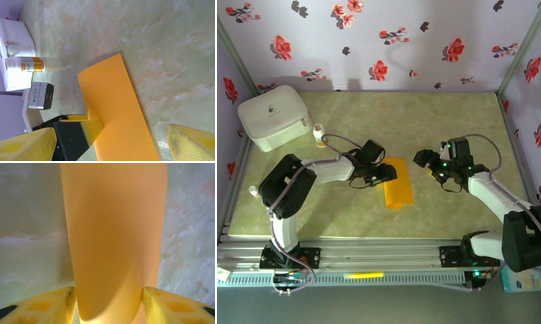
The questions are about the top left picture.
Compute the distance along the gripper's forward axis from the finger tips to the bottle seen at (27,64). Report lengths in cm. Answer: About 31.8 cm along the axis.
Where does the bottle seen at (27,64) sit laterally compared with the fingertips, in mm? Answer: Best guess: 255 mm to the left.
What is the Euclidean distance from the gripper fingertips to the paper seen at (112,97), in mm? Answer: Estimated at 115 mm.
